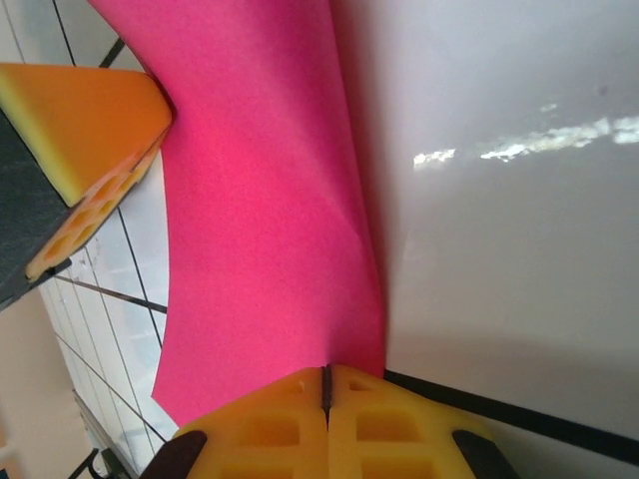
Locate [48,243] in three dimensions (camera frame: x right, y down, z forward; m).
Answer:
(-0.067, 0.000, 0.097)

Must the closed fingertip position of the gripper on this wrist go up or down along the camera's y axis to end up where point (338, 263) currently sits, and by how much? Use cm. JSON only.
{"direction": "up", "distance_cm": 3.0}

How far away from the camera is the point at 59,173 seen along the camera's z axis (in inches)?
3.52

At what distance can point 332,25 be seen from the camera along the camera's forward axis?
2.63 inches

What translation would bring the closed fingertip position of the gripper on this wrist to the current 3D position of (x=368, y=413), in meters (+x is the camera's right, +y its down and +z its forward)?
(0.007, -0.004, -0.023)

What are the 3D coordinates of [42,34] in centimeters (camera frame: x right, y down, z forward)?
(-13.8, -10.4, 19.5)

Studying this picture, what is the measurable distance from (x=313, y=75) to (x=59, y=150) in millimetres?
61

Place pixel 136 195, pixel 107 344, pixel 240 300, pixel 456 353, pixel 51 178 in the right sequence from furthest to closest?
pixel 107 344
pixel 136 195
pixel 240 300
pixel 51 178
pixel 456 353

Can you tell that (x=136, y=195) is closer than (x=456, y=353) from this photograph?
No

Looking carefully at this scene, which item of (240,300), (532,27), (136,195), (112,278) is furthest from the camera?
(112,278)

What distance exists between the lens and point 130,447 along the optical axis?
37.0 centimetres

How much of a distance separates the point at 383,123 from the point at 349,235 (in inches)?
0.85

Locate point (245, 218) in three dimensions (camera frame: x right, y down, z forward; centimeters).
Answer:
(-1.9, -0.7, 10.0)

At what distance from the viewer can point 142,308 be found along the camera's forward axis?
203 mm

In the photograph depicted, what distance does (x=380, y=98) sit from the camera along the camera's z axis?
6.4 cm

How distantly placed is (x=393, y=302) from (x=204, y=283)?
0.073 meters

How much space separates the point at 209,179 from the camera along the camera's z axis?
107 mm

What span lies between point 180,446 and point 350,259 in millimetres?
43

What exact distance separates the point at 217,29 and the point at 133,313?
0.181 m

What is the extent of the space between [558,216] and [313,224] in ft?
0.148

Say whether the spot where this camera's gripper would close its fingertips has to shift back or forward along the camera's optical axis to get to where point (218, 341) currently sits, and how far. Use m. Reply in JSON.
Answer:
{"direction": "forward", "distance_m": 0.038}

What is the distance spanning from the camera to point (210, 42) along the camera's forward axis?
0.282 feet

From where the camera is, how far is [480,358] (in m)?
0.065

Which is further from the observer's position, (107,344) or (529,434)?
(107,344)

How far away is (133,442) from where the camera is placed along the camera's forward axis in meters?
0.347

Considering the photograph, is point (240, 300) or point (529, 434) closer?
point (529, 434)

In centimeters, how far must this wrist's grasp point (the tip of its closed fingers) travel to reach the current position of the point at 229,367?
5.0
